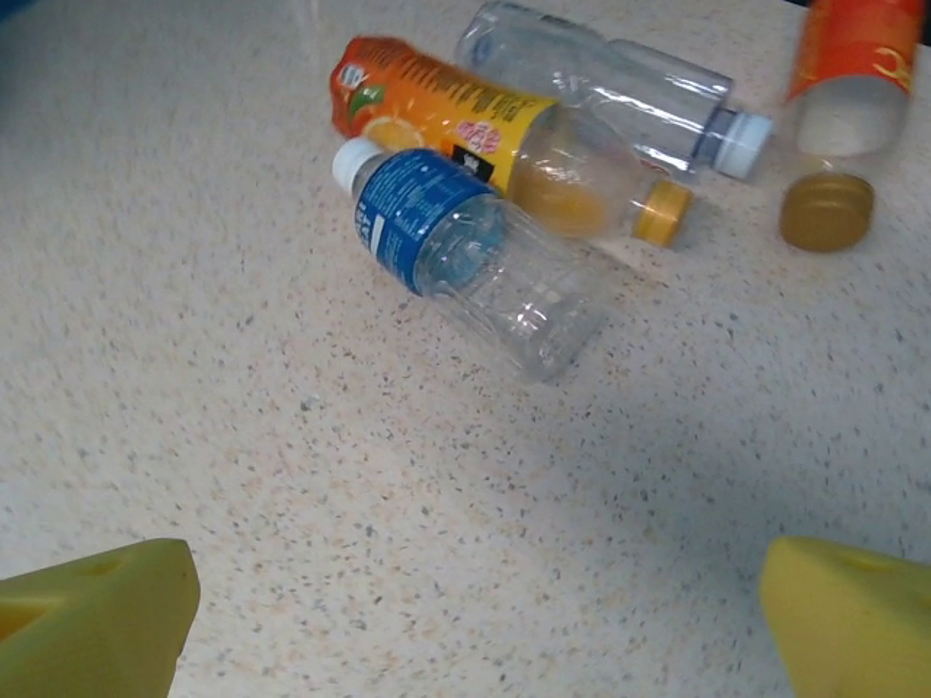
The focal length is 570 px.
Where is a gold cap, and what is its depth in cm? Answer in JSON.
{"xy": [825, 217], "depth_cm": 27.3}
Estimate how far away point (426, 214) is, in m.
0.255
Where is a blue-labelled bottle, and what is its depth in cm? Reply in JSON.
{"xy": [457, 243], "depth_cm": 25.2}
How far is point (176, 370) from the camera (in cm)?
30.0
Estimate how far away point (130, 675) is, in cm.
7.7
